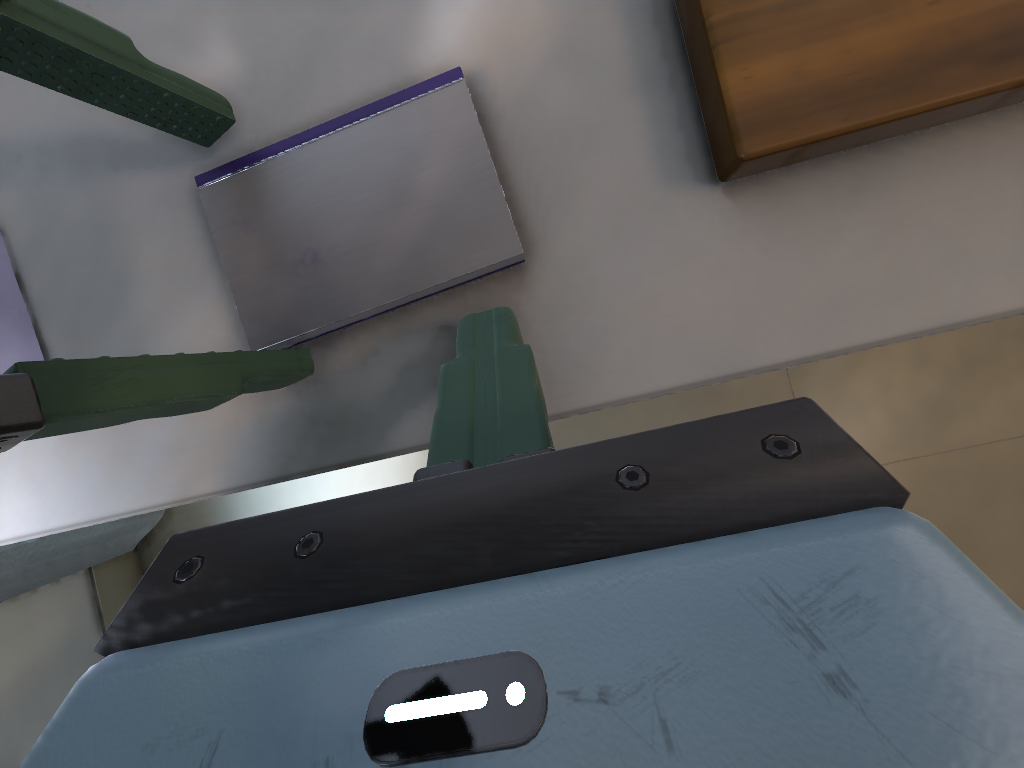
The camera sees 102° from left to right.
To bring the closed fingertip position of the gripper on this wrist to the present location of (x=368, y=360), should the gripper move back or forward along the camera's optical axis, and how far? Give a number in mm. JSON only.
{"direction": "forward", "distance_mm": 23}

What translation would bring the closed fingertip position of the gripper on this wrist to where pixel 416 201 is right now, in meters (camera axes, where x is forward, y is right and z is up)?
(0.007, -0.029, 0.052)

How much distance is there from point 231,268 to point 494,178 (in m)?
0.111

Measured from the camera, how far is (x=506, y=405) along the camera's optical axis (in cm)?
9.9

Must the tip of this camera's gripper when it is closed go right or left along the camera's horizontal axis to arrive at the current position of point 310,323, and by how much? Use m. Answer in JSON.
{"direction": "left", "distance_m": 0.072}

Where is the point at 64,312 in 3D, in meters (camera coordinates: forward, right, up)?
(0.187, -0.203, 0.032)

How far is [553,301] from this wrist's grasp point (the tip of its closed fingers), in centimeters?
3.3

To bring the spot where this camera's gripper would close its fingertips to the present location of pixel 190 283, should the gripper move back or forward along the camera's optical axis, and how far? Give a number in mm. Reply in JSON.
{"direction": "forward", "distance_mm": 30}

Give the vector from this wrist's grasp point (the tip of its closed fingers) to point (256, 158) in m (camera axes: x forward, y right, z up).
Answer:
(0.013, -0.094, 0.071)

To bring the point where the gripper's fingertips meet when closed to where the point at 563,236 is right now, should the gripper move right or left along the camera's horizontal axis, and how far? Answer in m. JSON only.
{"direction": "right", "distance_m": 0.028}

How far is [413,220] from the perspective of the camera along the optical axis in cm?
15.9

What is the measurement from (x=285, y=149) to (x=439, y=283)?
0.082 meters

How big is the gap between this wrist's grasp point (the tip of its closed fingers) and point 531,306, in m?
0.026

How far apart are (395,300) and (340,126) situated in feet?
0.234

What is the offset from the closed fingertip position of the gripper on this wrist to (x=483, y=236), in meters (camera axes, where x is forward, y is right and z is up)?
(0.005, -0.003, 0.038)

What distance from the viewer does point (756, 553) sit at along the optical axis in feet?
0.152

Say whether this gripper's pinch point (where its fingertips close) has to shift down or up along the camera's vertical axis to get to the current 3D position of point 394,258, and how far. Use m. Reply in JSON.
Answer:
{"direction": "up", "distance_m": 0.030}

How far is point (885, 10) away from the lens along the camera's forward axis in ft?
0.448

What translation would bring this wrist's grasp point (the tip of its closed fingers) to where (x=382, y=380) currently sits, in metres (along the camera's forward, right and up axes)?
(0.023, -0.047, -0.017)

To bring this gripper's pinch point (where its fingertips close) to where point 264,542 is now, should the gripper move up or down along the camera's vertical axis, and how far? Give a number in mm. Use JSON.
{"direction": "down", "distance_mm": 44}
